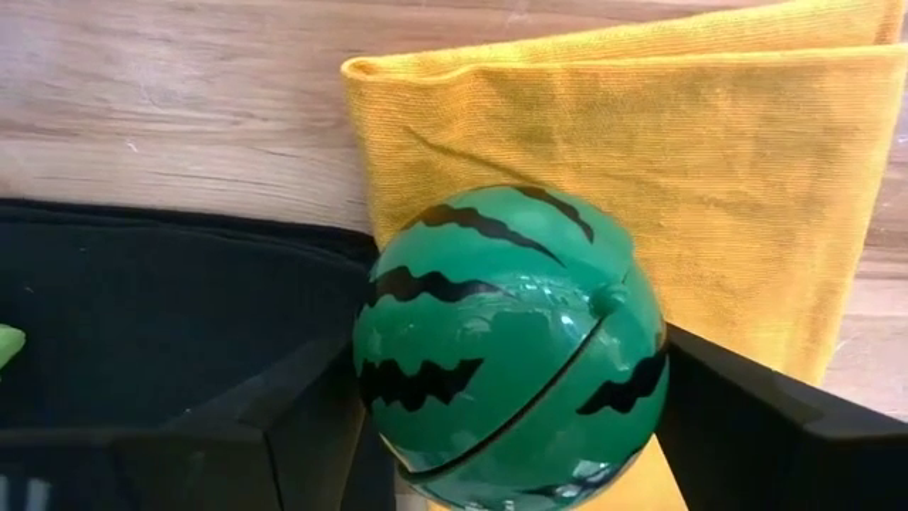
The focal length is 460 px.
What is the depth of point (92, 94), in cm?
10.8
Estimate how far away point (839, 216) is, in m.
0.108
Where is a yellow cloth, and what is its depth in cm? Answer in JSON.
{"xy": [681, 156], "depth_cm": 10.3}
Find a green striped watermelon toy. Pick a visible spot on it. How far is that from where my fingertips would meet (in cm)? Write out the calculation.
Where the fingertips would meet: at (507, 334), depth ~ 10.9 cm
Green striped watermelon toy: at (507, 341), depth ~ 6.5 cm
Forward = object depth - fingertip depth = 6.5 - 10.9 = -4.4 cm
Right of the fingertips ~ -0.4 cm
Down from the fingertips ~ -0.7 cm
Total distance = sqrt(forward**2 + right**2 + down**2) = sqrt((-4.4)**2 + (-0.4)**2 + (-0.7)**2) = 4.5 cm
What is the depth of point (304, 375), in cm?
7.4
